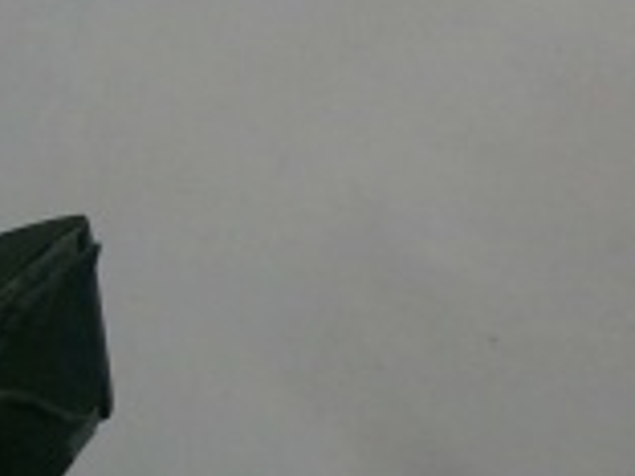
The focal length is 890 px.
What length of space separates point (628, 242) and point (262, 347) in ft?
0.297

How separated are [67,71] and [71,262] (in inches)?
7.73

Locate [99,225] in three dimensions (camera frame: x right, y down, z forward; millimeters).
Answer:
(-55, -3, 237)

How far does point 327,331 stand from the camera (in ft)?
0.685

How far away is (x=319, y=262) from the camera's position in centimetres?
21.9

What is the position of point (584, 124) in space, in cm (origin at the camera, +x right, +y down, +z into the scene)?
(7.1, -3.0, 22.6)

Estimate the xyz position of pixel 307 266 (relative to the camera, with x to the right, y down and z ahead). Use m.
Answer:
(-0.002, 0.007, 0.219)

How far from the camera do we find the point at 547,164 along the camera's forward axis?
0.728ft

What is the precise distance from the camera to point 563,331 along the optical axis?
19.7 cm

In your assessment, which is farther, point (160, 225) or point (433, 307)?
point (160, 225)

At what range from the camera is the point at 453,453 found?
188mm

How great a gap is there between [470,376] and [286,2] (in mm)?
133

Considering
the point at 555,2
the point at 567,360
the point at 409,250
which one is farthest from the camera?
the point at 555,2

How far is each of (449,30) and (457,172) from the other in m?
0.051

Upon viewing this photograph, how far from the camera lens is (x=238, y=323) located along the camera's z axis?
0.215m

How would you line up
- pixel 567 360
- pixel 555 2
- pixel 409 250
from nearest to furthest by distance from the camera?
1. pixel 567 360
2. pixel 409 250
3. pixel 555 2

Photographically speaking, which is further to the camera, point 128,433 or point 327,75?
point 327,75

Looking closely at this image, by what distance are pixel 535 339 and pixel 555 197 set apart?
0.129ft

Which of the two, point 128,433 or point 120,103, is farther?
point 120,103

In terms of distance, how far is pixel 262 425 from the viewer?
0.656 feet

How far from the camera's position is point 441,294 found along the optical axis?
0.683 ft

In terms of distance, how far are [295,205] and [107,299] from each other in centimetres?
5.1

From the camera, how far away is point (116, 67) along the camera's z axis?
0.876 ft
